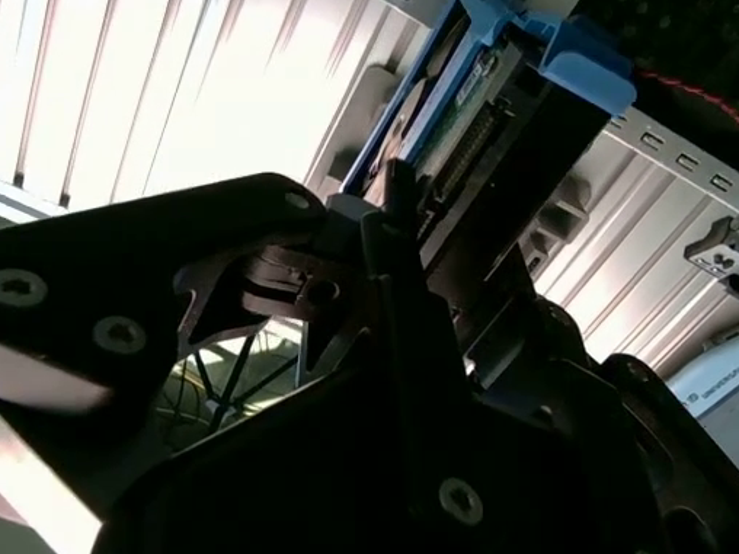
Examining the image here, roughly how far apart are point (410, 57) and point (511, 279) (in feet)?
1.075

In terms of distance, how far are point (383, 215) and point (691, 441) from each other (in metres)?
0.074

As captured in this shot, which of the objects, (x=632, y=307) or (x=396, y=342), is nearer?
(x=396, y=342)

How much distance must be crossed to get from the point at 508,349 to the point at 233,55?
385 mm

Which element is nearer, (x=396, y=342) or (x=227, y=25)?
(x=396, y=342)

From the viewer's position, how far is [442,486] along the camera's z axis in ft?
0.223

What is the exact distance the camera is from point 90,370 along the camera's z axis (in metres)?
0.067

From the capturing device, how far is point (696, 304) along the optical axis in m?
0.510

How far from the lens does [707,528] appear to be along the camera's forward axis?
93 millimetres

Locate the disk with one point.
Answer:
(512,77)

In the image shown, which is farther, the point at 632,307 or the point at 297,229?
the point at 632,307

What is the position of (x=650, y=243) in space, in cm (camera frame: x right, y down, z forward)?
(24.3, -2.9, 48.2)

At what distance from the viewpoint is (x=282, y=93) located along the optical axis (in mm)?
445

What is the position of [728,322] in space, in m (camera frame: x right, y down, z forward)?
(0.332, 0.042, 0.513)

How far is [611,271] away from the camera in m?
0.500

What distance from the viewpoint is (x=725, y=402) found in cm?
52.0

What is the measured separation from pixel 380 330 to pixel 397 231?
0.099 ft

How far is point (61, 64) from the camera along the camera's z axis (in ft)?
1.477
